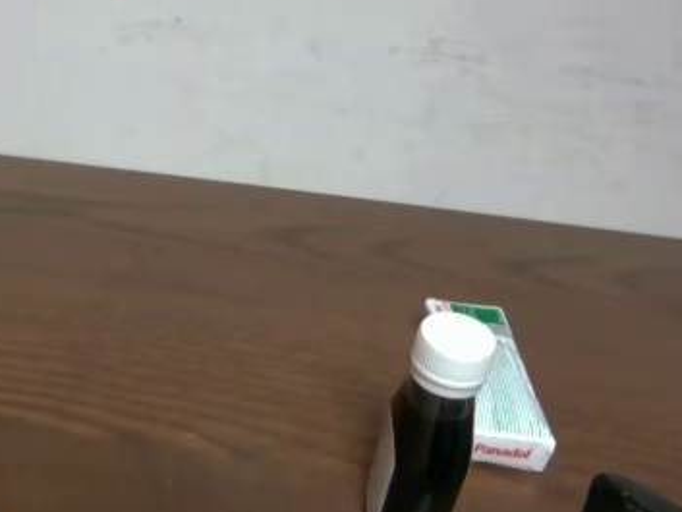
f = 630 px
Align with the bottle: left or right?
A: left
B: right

B

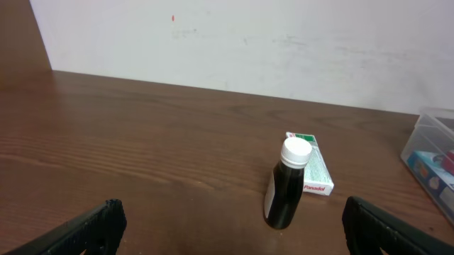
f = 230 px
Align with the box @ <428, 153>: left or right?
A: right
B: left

A

